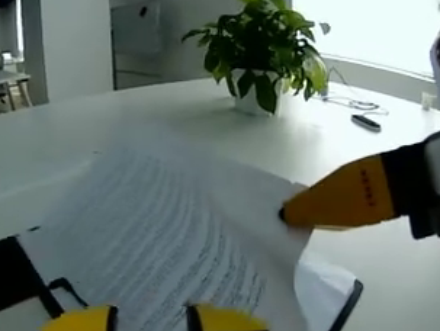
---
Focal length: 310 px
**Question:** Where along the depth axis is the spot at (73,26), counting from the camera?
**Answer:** Along the camera's viewing axis, the spot at (73,26) is 2376 mm out.

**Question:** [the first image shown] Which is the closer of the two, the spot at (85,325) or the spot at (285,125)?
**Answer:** In the comparison between the spot at (85,325) and the spot at (285,125), the closer to the camera is the spot at (85,325).

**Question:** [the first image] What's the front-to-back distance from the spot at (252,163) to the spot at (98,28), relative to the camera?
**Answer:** The camera's distance to the spot at (98,28) is greater than its distance to the spot at (252,163) by 2049 mm.

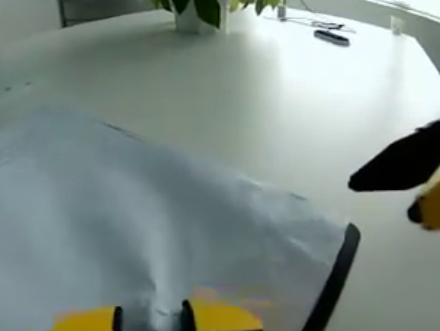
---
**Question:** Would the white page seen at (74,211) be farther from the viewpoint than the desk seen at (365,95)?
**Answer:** no

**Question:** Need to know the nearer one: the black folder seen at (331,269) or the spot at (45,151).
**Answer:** Out of the black folder seen at (331,269) and the spot at (45,151), closest to the camera is the black folder seen at (331,269).

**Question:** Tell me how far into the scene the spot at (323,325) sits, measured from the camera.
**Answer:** The distance from the camera to the spot at (323,325) is 123 mm.

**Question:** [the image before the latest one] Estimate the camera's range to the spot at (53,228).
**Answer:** The camera's distance to the spot at (53,228) comes out to 296 mm.

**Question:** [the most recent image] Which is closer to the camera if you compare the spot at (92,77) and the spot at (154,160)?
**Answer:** In the comparison between the spot at (92,77) and the spot at (154,160), the closer to the camera is the spot at (154,160).

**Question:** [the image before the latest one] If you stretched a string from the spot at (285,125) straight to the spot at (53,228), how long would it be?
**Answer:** The spot at (53,228) lies at a distance from the spot at (285,125) of about 629 mm.

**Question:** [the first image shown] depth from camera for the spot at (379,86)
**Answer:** In camera coordinates, the spot at (379,86) has a depth of 1996 mm.

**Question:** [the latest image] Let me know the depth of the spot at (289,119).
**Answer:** The photo places the spot at (289,119) at a depth of 300 mm.

